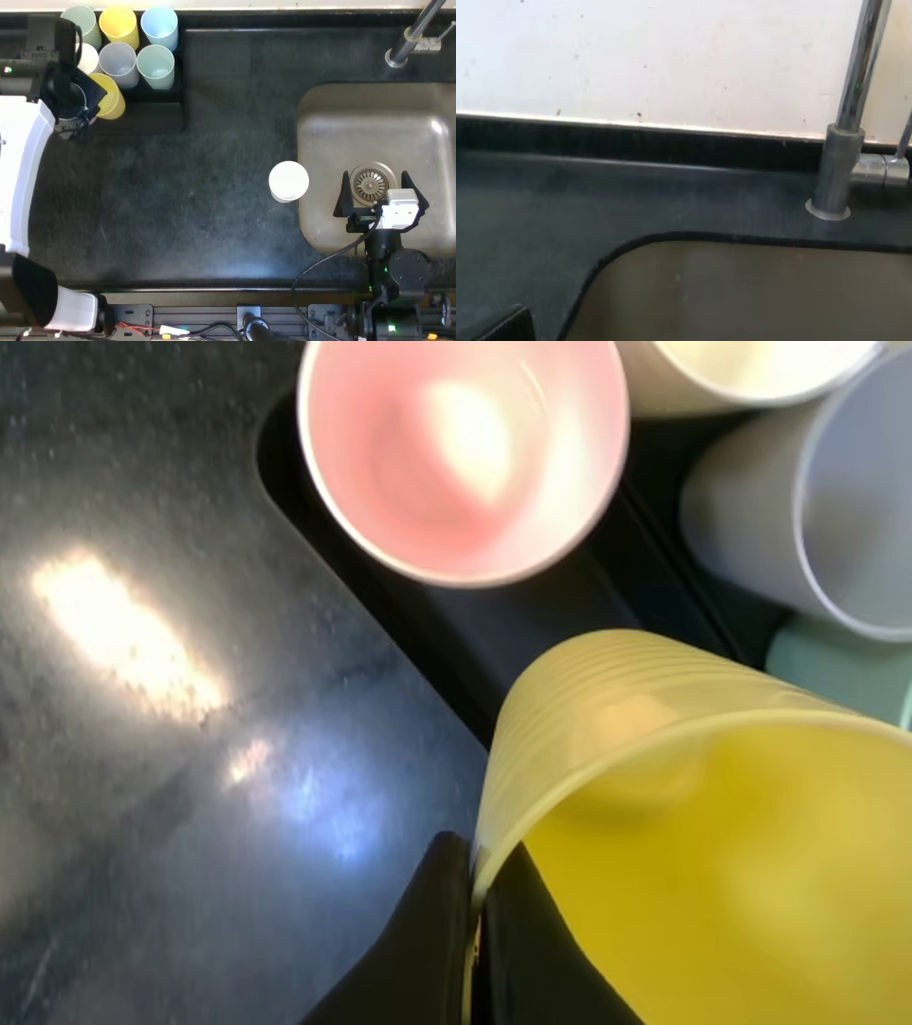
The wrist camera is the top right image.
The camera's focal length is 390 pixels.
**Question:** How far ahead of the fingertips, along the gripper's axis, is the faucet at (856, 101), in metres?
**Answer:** About 0.299 m

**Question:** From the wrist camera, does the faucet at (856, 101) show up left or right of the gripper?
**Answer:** Right

